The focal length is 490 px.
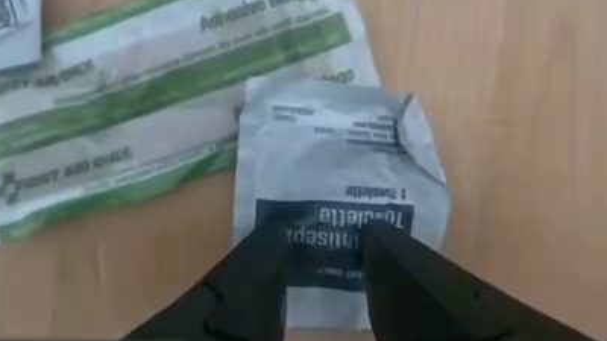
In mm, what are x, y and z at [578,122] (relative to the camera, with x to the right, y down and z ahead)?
(67, -12, 123)

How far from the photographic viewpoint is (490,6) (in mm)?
119

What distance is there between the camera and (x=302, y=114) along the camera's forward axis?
10.4 cm

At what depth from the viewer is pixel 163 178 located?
102 millimetres

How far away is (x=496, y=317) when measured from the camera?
0.067 meters

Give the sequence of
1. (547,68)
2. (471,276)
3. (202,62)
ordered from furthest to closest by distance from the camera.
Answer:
(547,68), (202,62), (471,276)

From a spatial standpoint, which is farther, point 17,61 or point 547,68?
point 547,68

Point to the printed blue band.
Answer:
(320, 218)

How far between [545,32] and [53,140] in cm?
11.4

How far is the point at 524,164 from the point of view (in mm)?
122

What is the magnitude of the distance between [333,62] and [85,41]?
51mm

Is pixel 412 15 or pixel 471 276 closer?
pixel 471 276

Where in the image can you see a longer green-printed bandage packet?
(140, 94)

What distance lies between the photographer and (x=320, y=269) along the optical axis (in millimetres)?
107

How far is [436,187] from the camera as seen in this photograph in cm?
10.9

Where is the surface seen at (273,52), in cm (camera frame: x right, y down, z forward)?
(-0.6, -2.5, 10.3)

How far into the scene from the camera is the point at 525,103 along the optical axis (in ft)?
0.398

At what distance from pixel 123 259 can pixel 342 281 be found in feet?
0.154
